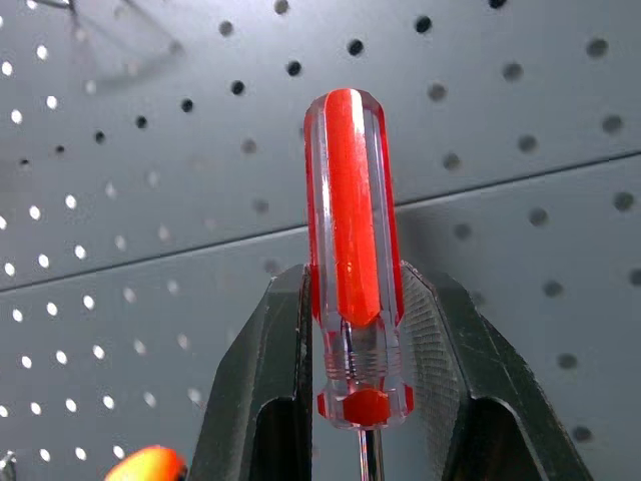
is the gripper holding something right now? yes, it looks like it
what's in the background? grey panels full of round holes, like pegboard
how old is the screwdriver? the photo can't show how old it is.
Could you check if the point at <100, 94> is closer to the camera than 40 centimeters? yes
